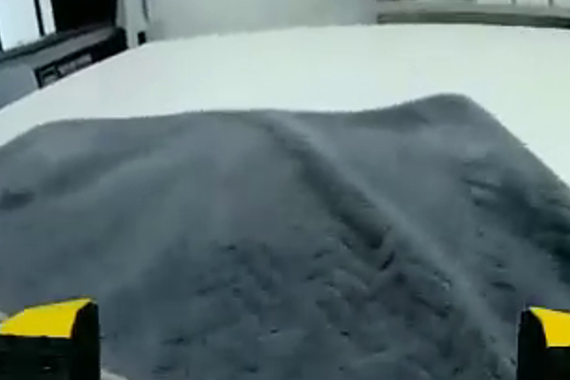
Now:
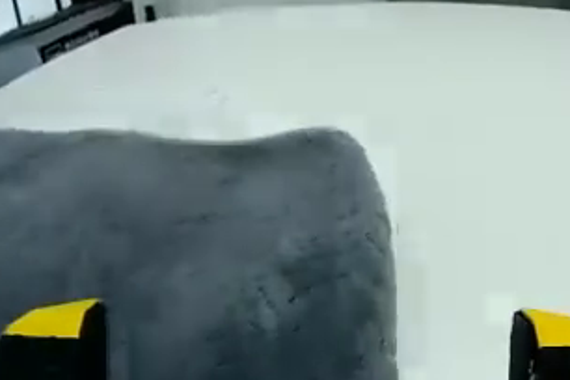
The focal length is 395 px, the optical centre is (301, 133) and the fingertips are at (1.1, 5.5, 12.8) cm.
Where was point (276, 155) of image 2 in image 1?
[426, 115]
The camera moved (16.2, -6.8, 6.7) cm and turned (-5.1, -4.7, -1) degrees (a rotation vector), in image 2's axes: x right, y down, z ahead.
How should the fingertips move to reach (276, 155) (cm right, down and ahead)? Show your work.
Match in image 1: (426, 115)
Lens distortion: small
Without the rotation = (426, 115) rotated by (5.1, 4.7, 1) degrees = (464, 81)
Parallax in x = 464 - 276 = 188 px
Pixels from centre = 464 - 301 = 163 px
Depth = (focal length × move right - pixels from centre × move ahead) / parallax = (395 × 16.2 - 163 × 6.7) / 188 = (6399 - 1092.1) / 188 = 5306.9 / 188 = 28.2 cm
Right of the camera = (x - centre x) × depth / focal length = (276 - 301) × 28.2 / 395 = -1.8 cm
Down from the camera = (y - centre y) × depth / focal length = (155 - 133) × 28.2 / 395 = 1.6 cm
Offset = (right, down, depth) - fingertips = (-1.8, 1.6, 28.2) - (1.1, 5.5, 12.8) = (-2.9, -3.9, 15.4) cm
If I closed now, would that point be between the fingertips? no
